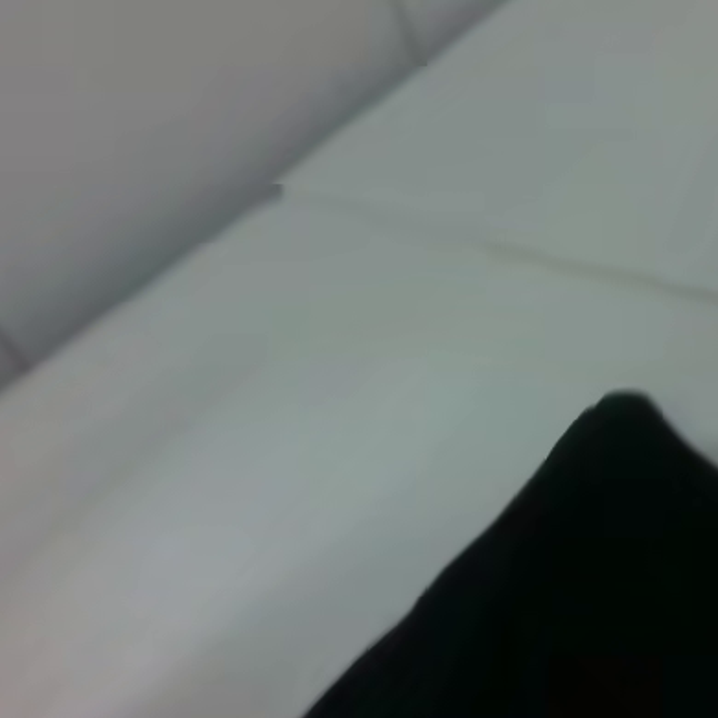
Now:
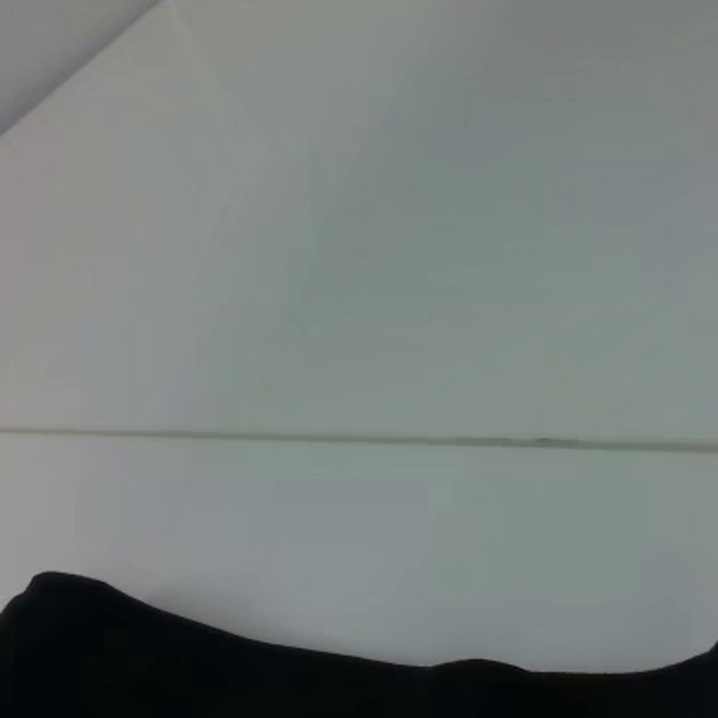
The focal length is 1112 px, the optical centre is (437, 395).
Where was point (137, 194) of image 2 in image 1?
[683, 45]
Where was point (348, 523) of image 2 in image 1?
out of view
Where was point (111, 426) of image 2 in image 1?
[648, 281]
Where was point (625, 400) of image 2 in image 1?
out of view
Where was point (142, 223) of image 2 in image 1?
[688, 78]
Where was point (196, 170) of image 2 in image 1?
out of view
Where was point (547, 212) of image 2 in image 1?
out of view
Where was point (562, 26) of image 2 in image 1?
out of view
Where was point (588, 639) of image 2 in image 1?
out of view
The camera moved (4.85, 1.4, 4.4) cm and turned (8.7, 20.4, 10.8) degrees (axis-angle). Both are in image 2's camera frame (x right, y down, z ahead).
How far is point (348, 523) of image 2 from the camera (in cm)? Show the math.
Same point in image 1: out of view, so can't triangulate
Depth by eye ≈ 38.6 cm
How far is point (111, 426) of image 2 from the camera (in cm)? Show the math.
Same point in image 1: (648, 281)
Lens distortion: small
With the camera's turn undone = (648, 281) rotated by (-8.7, -20.4, -10.8) degrees = (240, 451)
Disparity in x = 240 - 111 = 129 px
Pixels from centre = 240 - 437 = -197 px
Depth = (focal length * move right - pixels from centre * move ahead) / disparity = (1112 * 4.85 - (-197) * 4.4) / 129 = (5393.2 - (-866.8)) / 129 = 6260 / 129 = 48.5 cm
